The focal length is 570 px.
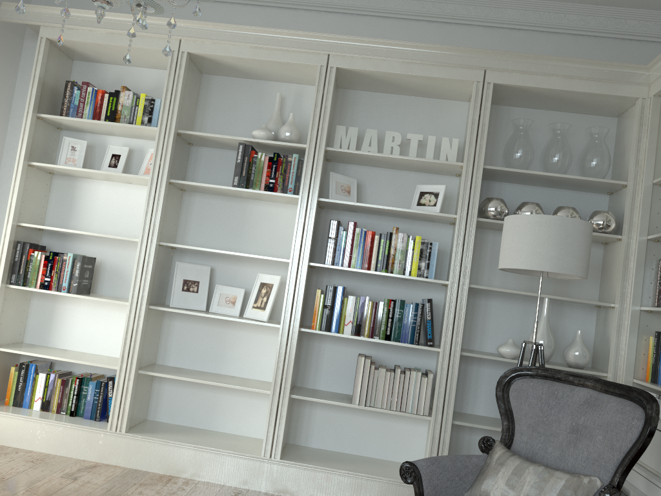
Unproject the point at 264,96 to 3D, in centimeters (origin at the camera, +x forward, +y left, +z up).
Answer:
(401, 46, 106)

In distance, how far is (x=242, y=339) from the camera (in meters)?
3.88

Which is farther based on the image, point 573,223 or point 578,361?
point 578,361

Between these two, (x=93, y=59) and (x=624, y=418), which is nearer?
(x=624, y=418)

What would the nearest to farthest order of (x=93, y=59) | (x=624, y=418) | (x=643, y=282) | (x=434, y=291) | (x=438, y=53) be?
(x=624, y=418), (x=643, y=282), (x=438, y=53), (x=434, y=291), (x=93, y=59)

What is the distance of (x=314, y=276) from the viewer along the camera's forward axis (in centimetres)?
387

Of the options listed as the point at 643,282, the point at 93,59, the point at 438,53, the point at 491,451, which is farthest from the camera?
the point at 93,59

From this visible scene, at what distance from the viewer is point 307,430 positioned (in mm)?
3789

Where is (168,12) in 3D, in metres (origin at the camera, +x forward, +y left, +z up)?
(4.13, 1.17, 1.70)

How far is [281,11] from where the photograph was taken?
4.05 m

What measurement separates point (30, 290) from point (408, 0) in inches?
131

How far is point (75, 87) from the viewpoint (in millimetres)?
3925

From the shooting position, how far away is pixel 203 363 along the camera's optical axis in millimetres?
3888

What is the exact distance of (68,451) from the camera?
3.53m

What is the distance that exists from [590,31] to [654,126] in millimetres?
897

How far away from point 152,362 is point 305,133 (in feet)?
6.16

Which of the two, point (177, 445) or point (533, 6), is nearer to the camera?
point (177, 445)

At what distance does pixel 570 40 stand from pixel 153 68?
114 inches

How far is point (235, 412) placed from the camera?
3841 millimetres

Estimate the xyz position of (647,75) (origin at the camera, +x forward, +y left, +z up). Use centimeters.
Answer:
(341, -188, 103)

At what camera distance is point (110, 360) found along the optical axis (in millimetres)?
3790

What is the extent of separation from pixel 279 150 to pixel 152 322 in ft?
4.64

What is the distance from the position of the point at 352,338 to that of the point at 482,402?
0.93 m
